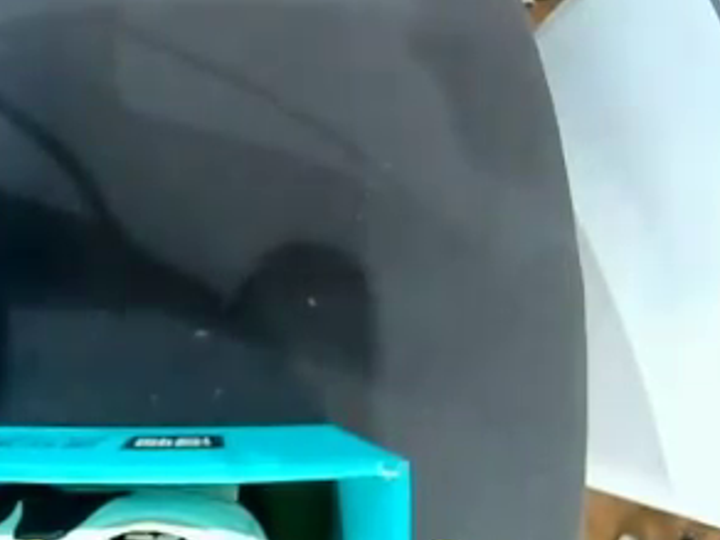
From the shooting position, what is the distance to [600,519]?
1.32 metres

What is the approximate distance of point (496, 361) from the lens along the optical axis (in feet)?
1.33

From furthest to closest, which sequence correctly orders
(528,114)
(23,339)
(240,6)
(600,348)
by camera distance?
1. (600,348)
2. (528,114)
3. (240,6)
4. (23,339)

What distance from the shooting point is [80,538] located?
0.21 m

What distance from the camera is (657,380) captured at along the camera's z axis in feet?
2.88

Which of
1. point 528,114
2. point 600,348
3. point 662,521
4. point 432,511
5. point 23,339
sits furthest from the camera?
point 662,521

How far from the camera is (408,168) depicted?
0.41 meters

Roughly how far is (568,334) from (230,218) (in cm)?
29.7

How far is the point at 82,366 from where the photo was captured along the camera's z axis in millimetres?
317

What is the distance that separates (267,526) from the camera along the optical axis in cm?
32.8

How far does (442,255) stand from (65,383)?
0.30 metres

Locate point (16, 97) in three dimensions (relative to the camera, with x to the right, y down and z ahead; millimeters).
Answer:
(-262, -152, 337)

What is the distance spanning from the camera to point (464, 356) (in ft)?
1.30

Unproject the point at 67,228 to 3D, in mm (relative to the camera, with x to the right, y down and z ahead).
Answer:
(-205, -36, 332)

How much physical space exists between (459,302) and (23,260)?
0.33m

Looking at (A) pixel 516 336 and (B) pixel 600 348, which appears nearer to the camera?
(A) pixel 516 336

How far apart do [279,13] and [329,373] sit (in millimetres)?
303

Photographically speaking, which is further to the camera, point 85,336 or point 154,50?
point 154,50

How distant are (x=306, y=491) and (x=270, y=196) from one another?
214 millimetres

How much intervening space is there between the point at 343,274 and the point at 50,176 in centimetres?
23.1

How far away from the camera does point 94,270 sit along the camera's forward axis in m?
0.33

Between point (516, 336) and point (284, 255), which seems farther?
point (516, 336)

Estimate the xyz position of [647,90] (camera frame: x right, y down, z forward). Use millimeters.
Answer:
(590, -374, 891)
